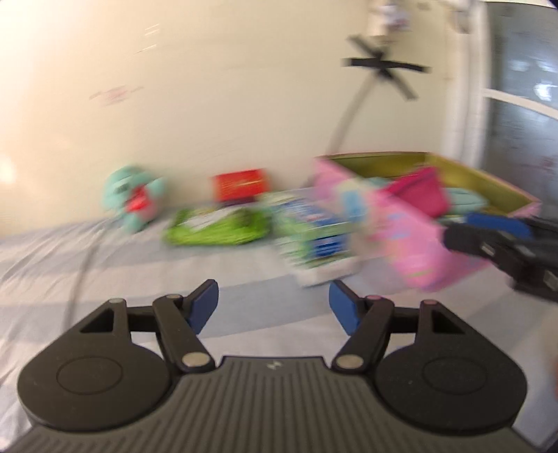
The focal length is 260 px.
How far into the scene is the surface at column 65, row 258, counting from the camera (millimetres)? Roughly 290 mm from the viewpoint.
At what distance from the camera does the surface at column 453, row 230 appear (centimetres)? The surface at column 453, row 230 sits about 12.8 cm away.
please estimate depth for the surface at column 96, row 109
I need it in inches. About 12.6 in.
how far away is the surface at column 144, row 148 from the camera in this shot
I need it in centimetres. 37.9 cm from the camera.
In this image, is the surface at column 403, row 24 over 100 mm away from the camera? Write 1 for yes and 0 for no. 1
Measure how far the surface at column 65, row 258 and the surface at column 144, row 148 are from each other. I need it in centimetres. Best guess: 21.7 cm.
